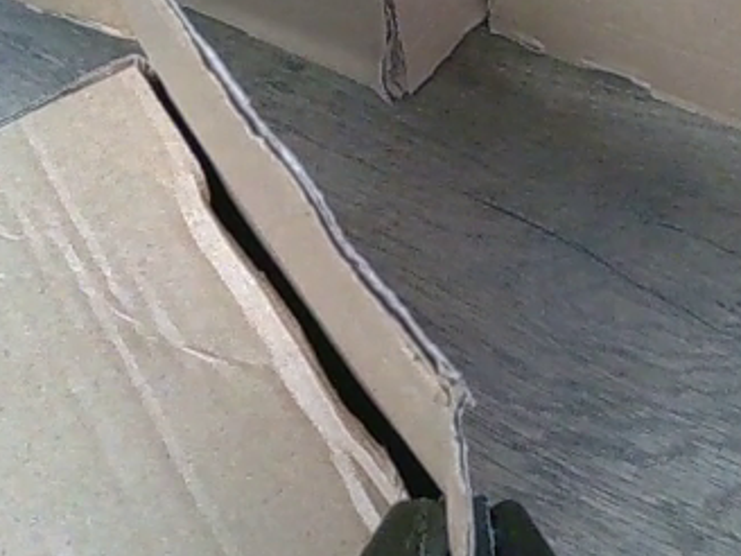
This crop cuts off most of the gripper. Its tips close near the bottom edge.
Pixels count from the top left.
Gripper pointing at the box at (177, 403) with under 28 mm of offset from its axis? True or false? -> false
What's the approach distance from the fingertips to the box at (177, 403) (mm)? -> Something like 39 mm.
